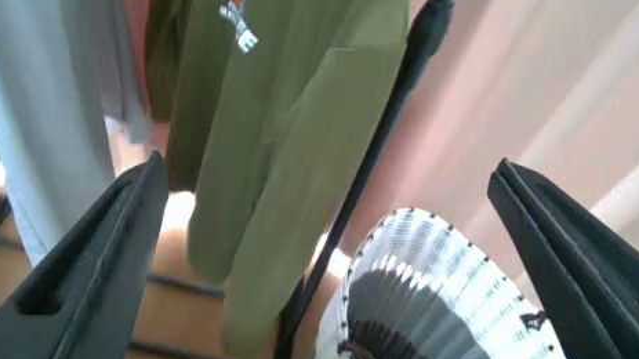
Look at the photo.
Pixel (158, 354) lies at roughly 87.9 centimetres from the camera.
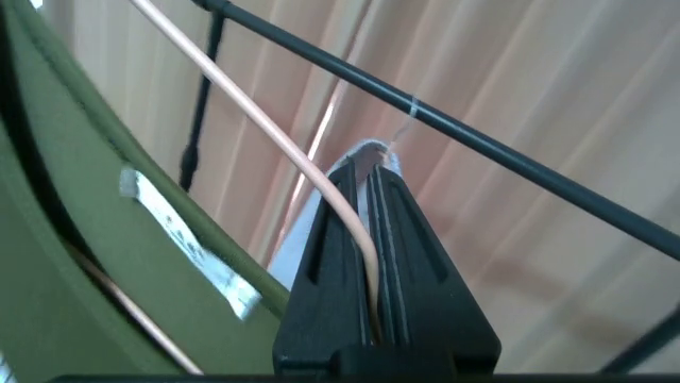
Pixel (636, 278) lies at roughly 58.1 centimetres from the camera.
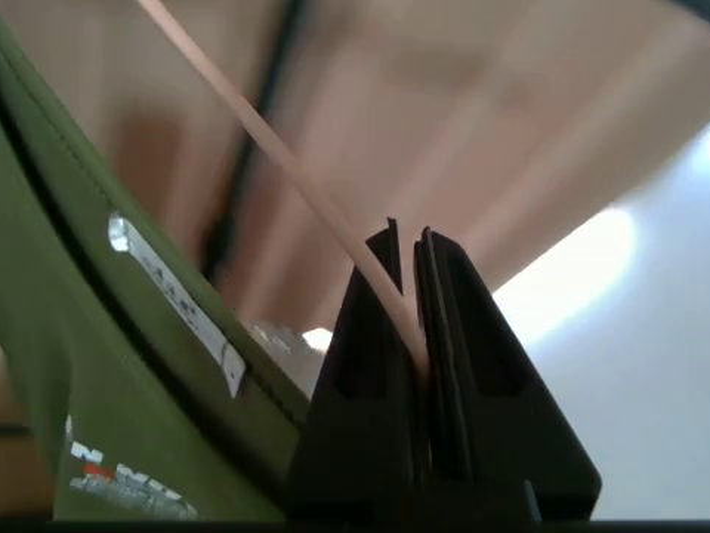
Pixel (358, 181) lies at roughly 80.1 centimetres from the camera.
